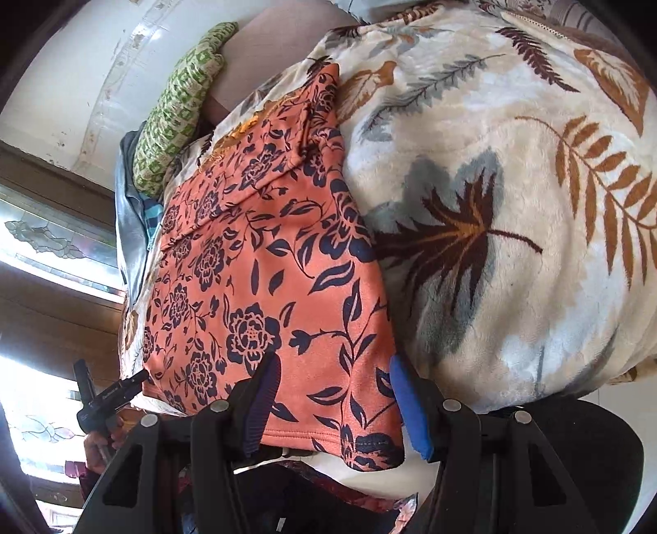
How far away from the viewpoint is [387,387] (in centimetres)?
13.6

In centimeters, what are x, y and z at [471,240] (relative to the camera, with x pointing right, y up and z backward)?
(8.9, 3.2, -14.3)

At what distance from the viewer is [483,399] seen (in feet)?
0.42

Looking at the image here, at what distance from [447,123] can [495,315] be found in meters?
0.17

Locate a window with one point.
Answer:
(49, 242)

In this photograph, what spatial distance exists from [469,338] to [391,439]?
75mm

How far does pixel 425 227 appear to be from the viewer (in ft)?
0.52

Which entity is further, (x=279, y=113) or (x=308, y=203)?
(x=279, y=113)

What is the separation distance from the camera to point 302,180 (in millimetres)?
263

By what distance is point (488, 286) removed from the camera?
13.2 cm

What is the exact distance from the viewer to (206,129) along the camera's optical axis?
0.60 meters

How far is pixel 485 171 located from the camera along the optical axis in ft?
0.47

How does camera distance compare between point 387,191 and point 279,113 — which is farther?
point 279,113

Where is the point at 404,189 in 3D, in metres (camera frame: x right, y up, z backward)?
(0.049, 0.068, -0.158)

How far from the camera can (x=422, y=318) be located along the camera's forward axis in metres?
0.15

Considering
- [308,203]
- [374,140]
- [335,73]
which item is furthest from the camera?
[335,73]

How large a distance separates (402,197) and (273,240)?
0.423 ft

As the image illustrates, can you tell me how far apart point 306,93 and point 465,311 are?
0.39m
